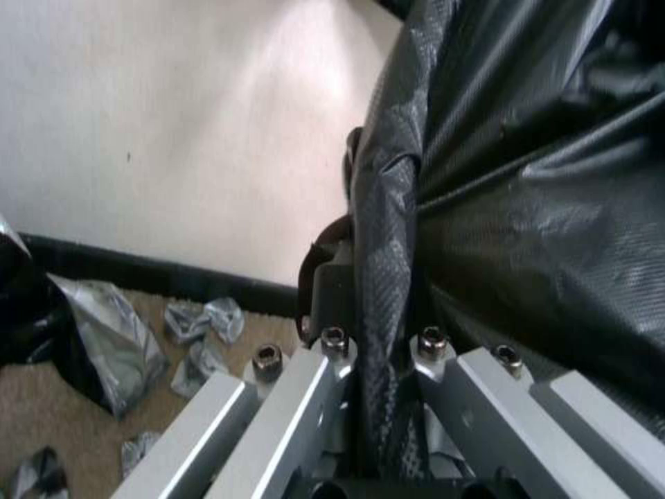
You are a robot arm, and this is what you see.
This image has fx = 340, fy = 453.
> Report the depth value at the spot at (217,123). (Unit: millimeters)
Roughly 357 millimeters from the viewpoint.
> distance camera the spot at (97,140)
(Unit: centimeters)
It's 34.3 centimeters away.
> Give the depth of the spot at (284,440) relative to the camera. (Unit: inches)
The spot at (284,440) sits about 2.8 inches away.
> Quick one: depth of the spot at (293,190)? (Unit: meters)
Somewhere near 0.424 meters.
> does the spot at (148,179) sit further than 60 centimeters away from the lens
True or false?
false
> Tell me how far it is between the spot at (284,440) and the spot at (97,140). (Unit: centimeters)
About 37.4 centimeters.
